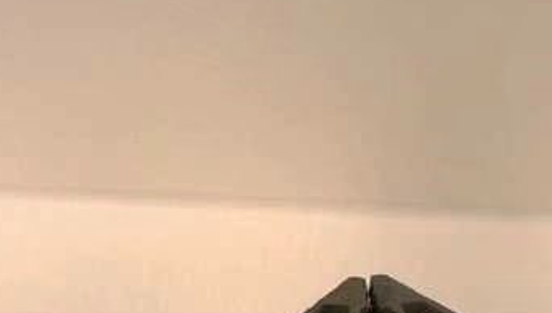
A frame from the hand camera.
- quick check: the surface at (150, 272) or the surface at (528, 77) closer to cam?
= surface at (528, 77)
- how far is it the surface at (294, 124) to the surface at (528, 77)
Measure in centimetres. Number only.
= 20.0
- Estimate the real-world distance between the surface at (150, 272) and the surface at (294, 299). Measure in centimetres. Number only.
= 13.5
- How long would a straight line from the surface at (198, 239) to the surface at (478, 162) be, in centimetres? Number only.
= 26.4
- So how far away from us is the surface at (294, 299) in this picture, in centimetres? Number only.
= 56.6
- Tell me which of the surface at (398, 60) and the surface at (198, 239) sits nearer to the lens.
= surface at (398, 60)
